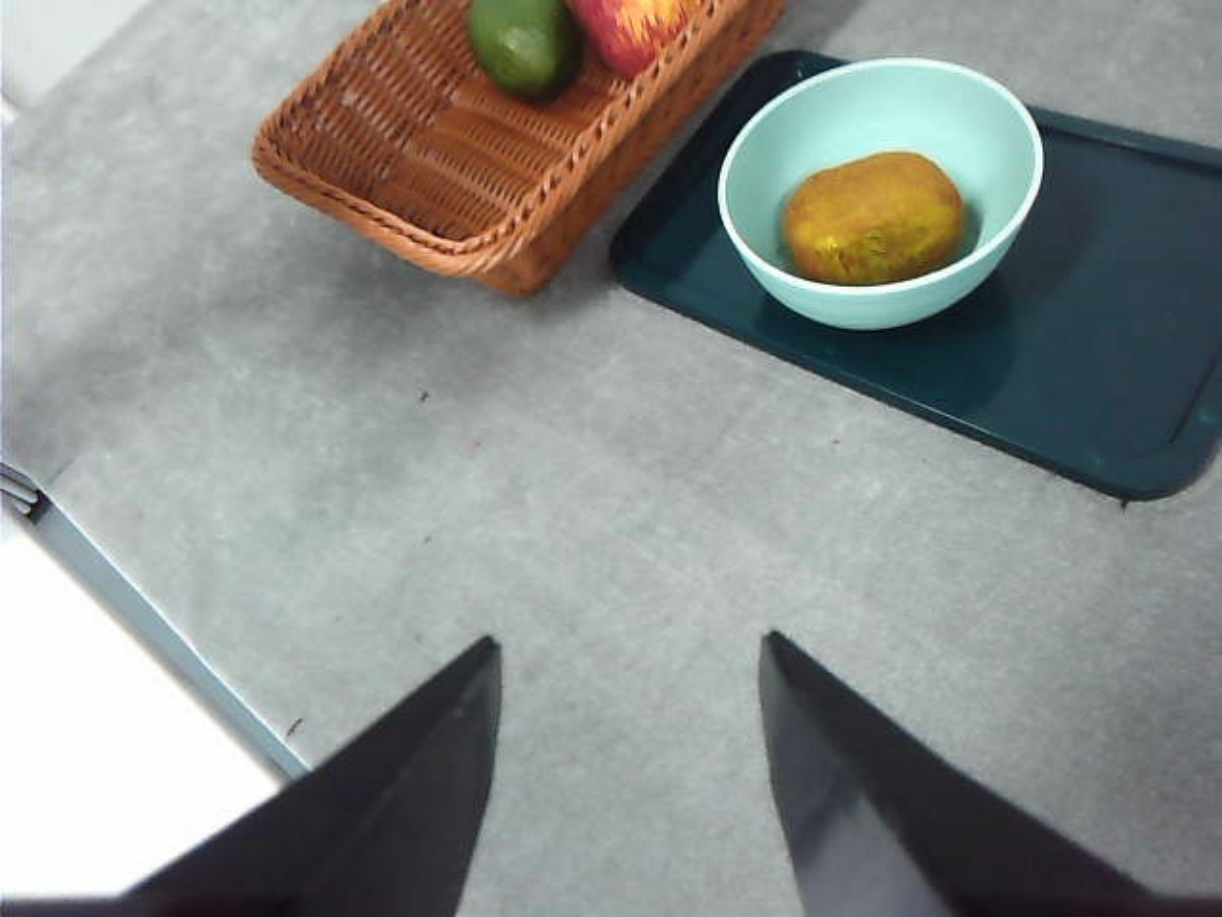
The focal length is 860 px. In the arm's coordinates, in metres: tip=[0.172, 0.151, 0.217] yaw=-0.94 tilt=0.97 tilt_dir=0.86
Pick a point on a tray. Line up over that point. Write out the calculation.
Tray: at (1089, 363)
Spot straight below the gripper: (811, 856)
Error right in the image ≈ 0.125 m
Error up in the image ≈ 0.168 m
Image right, in the arm's axes = (cos(yaw), sin(yaw)) = (cos(-0.94), sin(-0.94)) = (0.590, -0.808)
Image up, in the arm's axes = (-sin(yaw), cos(yaw)) = (0.808, 0.590)
Move = error right × image right + error up × image up = 0.125 × (0.590, -0.808) + 0.168 × (0.808, 0.590) = (0.209, -0.002) m
Goal = tip + move = (0.172, 0.151) + (0.209, -0.002) = (0.381, 0.149) m
Length of the move = √(0.209² + (-0.002)²) = 0.209 m
Lined up to begin with (within 0.02 m)? 0.209 ≥ 0.02, so no
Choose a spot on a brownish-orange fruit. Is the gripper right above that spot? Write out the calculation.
Brownish-orange fruit: at (875, 216)
Spot straight below the gripper: (811, 856)
Error right in the image ≈ 0.057 m
Error up in the image ≈ 0.220 m
Image right, in the arm's axes = (cos(yaw), sin(yaw)) = (cos(-0.94), sin(-0.94)) = (0.590, -0.808)
Image up, in the arm's axes = (-sin(yaw), cos(yaw)) = (0.808, 0.590)
Move = error right × image right + error up × image up = 0.057 × (0.590, -0.808) + 0.220 × (0.808, 0.590) = (0.211, 0.084) m
Goal = tip + move = (0.172, 0.151) + (0.211, 0.084) = (0.383, 0.235) m
Length of the move = √(0.211² + 0.084²) = 0.227 m
Lined up (within 0.02 m)? 0.227 ≥ 0.02, so no
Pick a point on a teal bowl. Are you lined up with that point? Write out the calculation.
Teal bowl: at (774, 224)
Spot straight below the gripper: (811, 856)
Error right in the image ≈ 0.016 m (as if seen from straight overhead; perspective puts the point's pixel left of the landing spot)
Error up in the image ≈ 0.244 m
Image right, in the arm's axes = (cos(yaw), sin(yaw)) = (cos(-0.94), sin(-0.94)) = (0.590, -0.808)
Image up, in the arm's axes = (-sin(yaw), cos(yaw)) = (0.808, 0.590)
Move = error right × image right + error up × image up = 0.016 × (0.590, -0.808) + 0.244 × (0.808, 0.590) = (0.207, 0.131) m
Goal = tip + move = (0.172, 0.151) + (0.207, 0.131) = (0.379, 0.282) m
Length of the move = √(0.207² + 0.131²) = 0.245 m
Lined up (within 0.02 m)? 0.245 ≥ 0.02, so no
